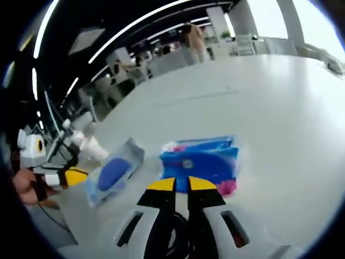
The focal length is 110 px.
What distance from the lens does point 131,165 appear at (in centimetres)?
22.9

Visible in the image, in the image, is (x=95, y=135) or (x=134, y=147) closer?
(x=134, y=147)

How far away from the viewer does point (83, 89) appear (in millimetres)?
2815

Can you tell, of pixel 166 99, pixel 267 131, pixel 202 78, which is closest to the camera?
pixel 267 131

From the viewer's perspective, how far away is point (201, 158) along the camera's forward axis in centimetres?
17.3

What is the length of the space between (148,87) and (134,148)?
0.608 metres

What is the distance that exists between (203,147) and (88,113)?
2060 millimetres

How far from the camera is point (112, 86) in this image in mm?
3164

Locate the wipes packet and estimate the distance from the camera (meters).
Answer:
(112,172), 0.230 meters

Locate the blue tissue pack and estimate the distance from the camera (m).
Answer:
(201, 161), 0.172 m

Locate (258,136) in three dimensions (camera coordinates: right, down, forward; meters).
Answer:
(0.152, 0.018, 0.178)

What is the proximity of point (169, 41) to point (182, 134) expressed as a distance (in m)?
3.363

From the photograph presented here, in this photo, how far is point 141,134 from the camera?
0.328m

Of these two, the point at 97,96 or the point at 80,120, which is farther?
the point at 97,96

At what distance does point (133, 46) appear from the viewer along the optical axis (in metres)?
2.710

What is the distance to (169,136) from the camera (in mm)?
275

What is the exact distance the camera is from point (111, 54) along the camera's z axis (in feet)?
8.766

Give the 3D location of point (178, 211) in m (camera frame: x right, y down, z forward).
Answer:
(0.002, 0.126, 0.135)

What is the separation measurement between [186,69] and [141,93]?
1.258 ft
